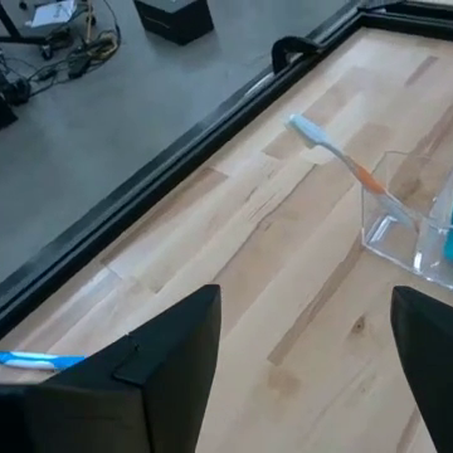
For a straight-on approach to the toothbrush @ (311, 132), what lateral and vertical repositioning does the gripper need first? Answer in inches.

right: 0.8 in; up: 0.8 in

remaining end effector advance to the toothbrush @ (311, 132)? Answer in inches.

roughly 7.9 in

